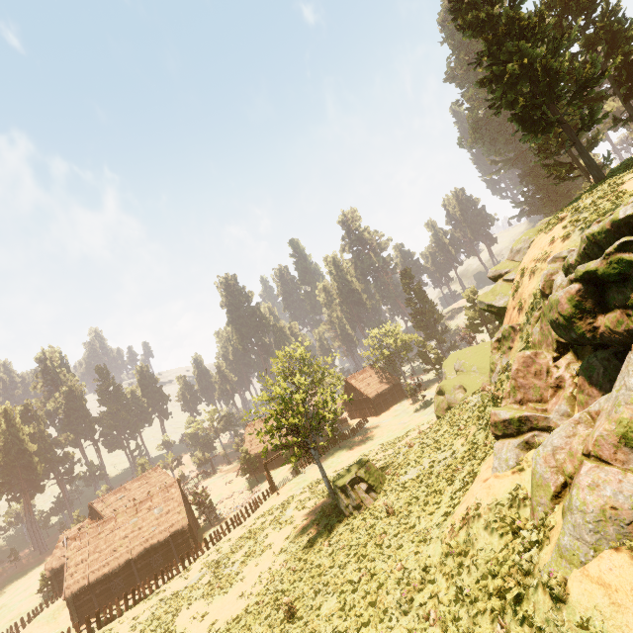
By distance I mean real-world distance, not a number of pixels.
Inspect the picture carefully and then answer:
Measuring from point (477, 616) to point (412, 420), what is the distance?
3285 centimetres

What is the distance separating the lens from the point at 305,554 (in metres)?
20.3

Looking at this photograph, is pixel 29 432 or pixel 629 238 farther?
pixel 29 432

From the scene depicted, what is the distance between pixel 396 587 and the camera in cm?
1157

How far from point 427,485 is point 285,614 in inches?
369

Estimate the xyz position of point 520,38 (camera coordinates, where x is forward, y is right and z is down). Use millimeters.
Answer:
(17406, 11232, -15312)

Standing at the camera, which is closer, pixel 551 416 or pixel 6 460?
pixel 551 416

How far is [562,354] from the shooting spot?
464 inches

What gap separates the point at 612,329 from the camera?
7723 millimetres

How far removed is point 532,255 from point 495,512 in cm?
1307

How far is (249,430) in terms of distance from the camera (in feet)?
190

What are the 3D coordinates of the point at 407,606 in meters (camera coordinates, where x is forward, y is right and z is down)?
(10.43, 3.01, 9.57)

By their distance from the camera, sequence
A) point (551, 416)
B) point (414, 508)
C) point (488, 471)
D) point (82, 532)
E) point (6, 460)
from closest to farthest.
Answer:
point (551, 416) → point (488, 471) → point (414, 508) → point (82, 532) → point (6, 460)

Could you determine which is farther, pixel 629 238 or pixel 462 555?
pixel 462 555

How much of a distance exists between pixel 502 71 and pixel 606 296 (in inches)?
646

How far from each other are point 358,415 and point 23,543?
267ft

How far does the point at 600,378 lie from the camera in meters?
8.96

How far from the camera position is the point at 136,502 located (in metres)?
39.2

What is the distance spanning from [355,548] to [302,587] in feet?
12.1

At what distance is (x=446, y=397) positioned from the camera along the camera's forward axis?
95.3 ft

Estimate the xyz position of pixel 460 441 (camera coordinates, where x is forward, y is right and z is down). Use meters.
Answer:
(18.67, 8.49, 7.38)

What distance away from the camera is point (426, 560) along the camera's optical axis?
38.6ft

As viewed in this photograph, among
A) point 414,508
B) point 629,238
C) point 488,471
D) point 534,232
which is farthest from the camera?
point 534,232
